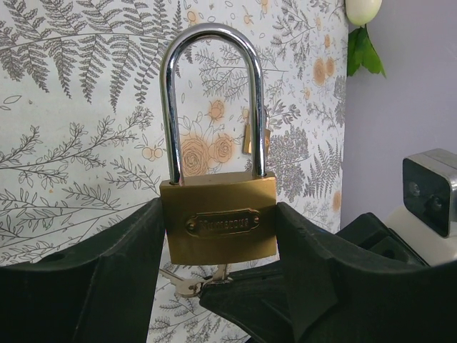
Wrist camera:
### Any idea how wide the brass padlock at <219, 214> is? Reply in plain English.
4.7 centimeters

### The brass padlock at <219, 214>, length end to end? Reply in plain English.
It's about 11.5 centimeters long.

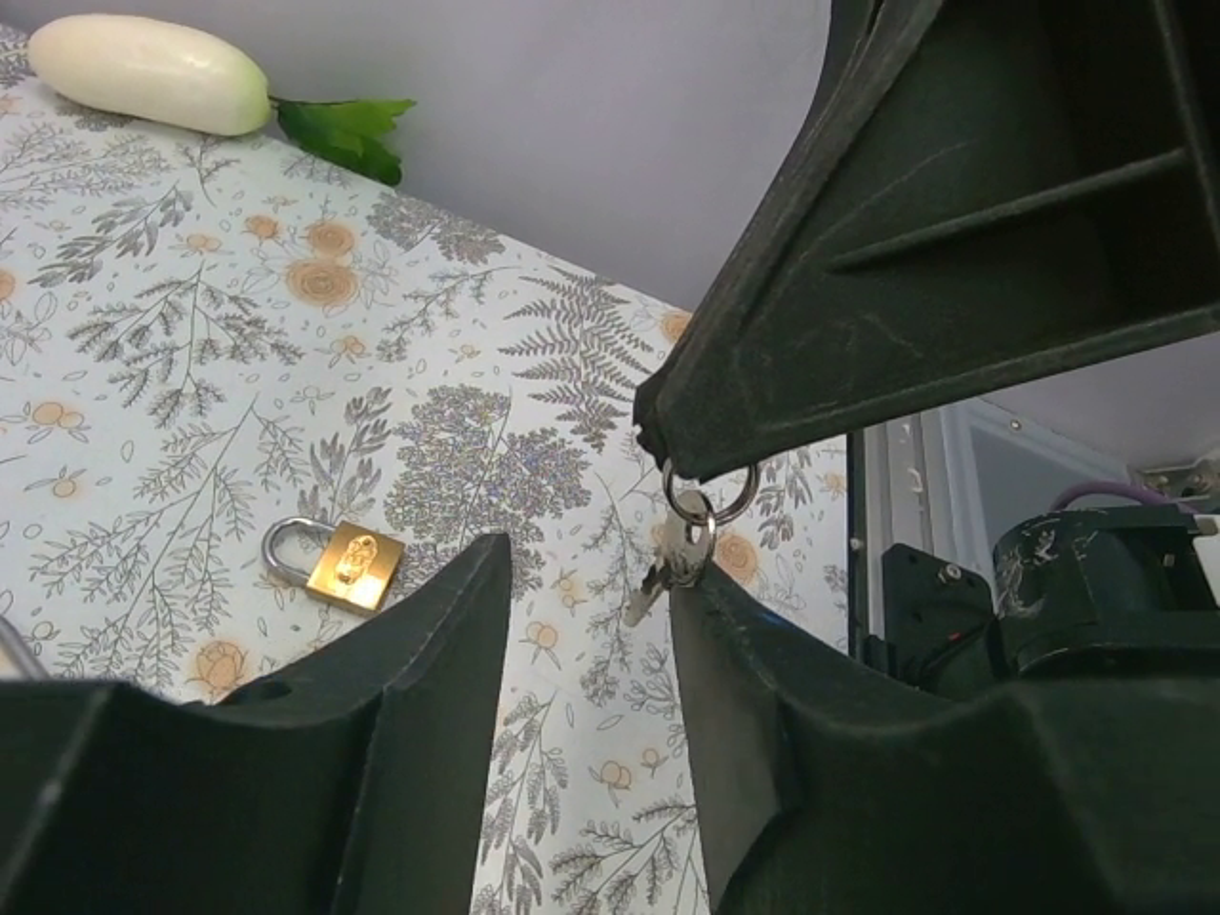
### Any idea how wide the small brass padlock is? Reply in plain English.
3.4 centimeters

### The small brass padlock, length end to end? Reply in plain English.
It's about 5.8 centimeters long.

